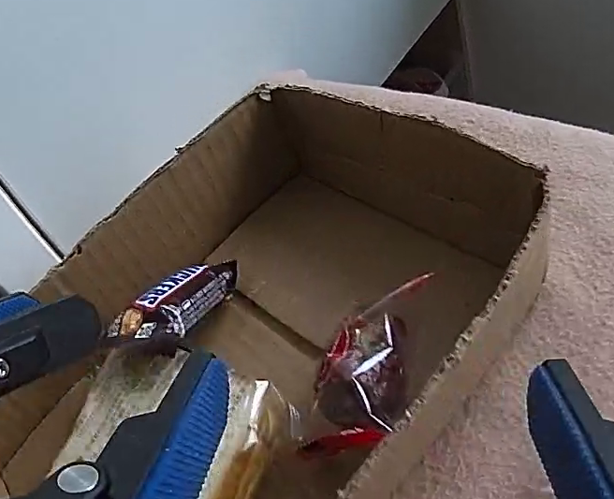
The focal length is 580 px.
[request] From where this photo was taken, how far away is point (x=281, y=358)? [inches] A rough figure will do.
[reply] About 10 in.
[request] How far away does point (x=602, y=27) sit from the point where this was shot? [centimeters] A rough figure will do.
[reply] About 63 cm.
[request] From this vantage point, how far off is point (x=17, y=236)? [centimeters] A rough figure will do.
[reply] About 29 cm.
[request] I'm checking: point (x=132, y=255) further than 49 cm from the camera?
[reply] No.
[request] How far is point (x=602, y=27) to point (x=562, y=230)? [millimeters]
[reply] About 532 mm.
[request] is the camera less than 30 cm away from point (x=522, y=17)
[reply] No.
